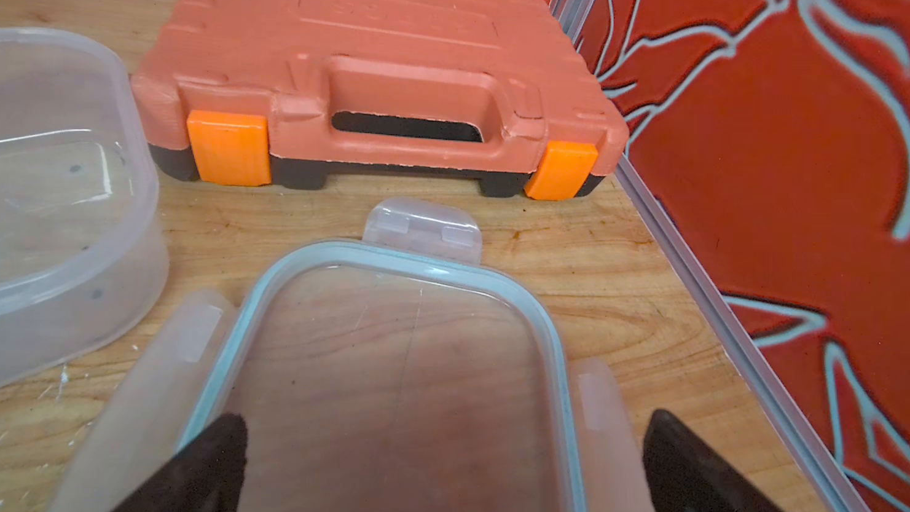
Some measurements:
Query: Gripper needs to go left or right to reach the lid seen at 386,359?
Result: left
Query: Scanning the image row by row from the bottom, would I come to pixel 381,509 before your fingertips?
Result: yes
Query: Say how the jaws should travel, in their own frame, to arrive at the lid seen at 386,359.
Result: left by 0.027 meters, then down by 0.054 meters, then forward by 0.071 meters
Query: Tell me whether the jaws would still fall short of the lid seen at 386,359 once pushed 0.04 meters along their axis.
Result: yes
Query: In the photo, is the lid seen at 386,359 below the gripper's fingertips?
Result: no
